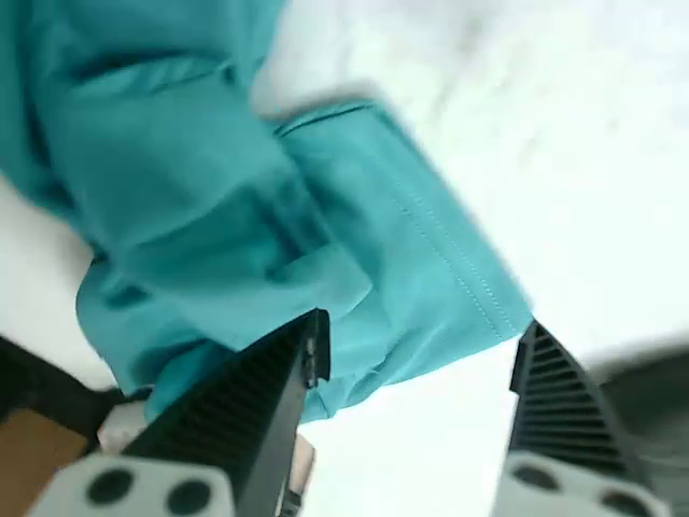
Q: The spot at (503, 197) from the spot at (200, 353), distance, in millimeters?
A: roughly 135 millimeters
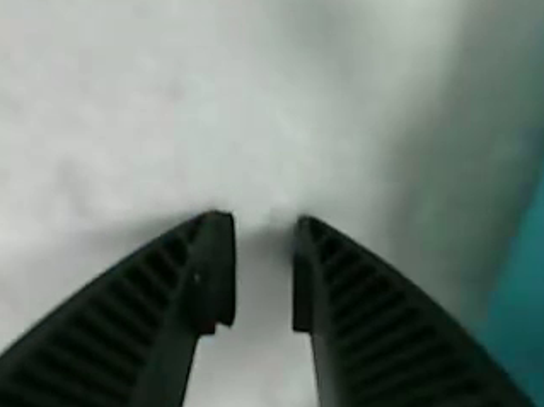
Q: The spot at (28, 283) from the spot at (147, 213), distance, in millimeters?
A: roughly 29 millimeters
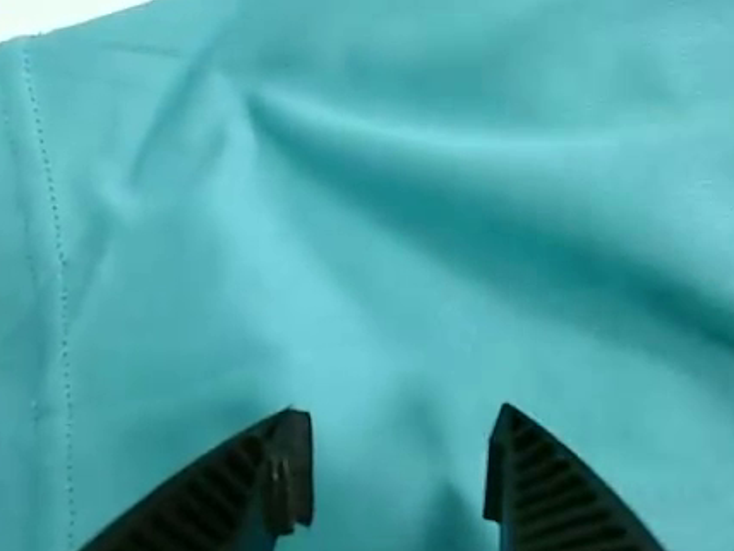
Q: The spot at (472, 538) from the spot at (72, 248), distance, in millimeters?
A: roughly 109 millimeters
